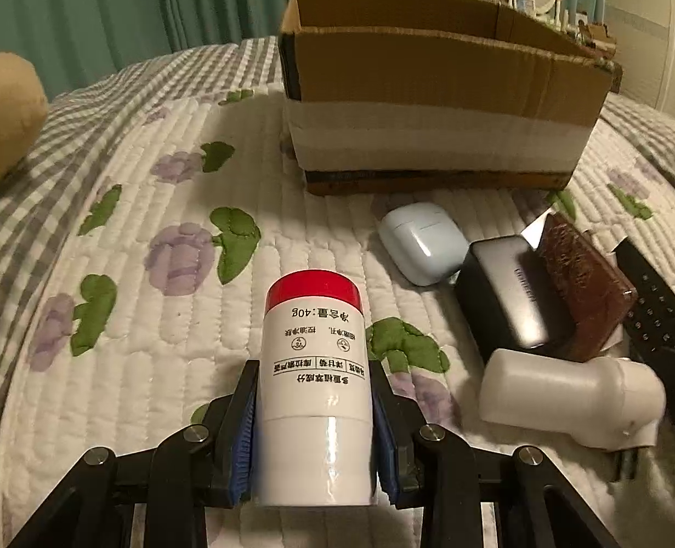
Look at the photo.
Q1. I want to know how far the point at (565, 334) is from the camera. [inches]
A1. 5.3 inches

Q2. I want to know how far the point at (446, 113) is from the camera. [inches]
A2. 6.5 inches

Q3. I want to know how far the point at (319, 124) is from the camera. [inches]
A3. 6.8 inches

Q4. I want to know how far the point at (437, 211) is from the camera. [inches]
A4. 7.6 inches

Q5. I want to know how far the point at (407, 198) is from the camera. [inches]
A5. 8.8 inches

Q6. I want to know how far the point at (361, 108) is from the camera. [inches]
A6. 6.5 inches

